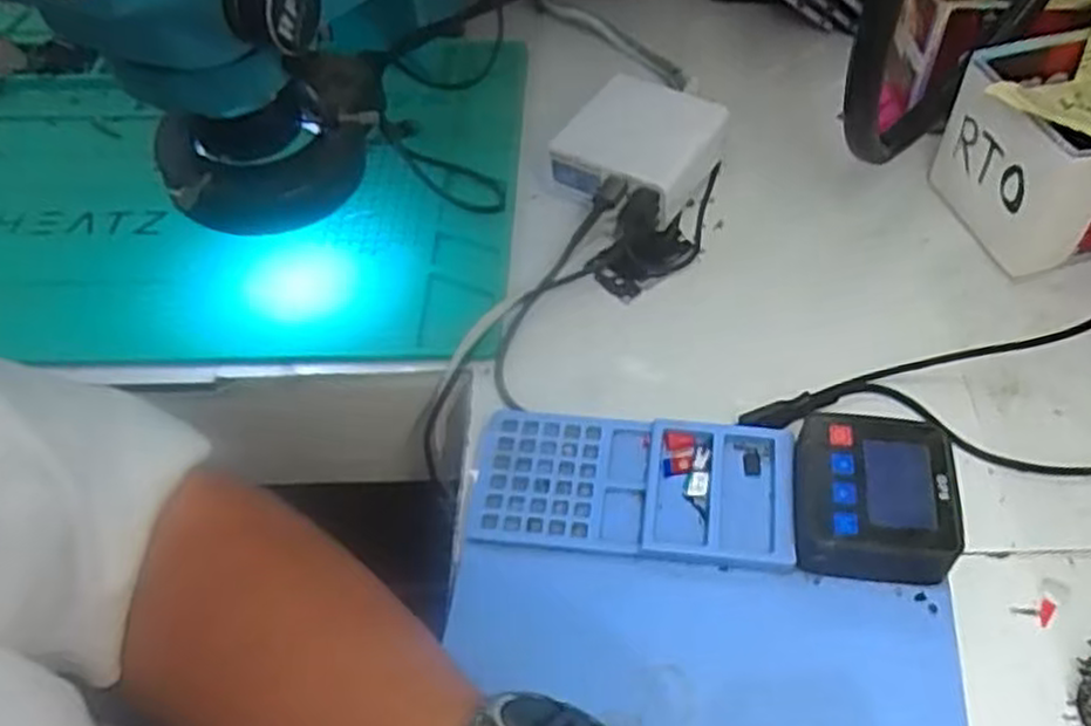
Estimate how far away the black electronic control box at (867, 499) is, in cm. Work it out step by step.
Edge pixels: (878, 417), (878, 582)
Physical size ≈ 7.6 cm
Apparent size = 582 - 417 = 165 px
Focal length ≈ 870 px
Distance from the camera = focal length * physical size / apparent size = 870 * 7.6 / 165 = 40.1 cm
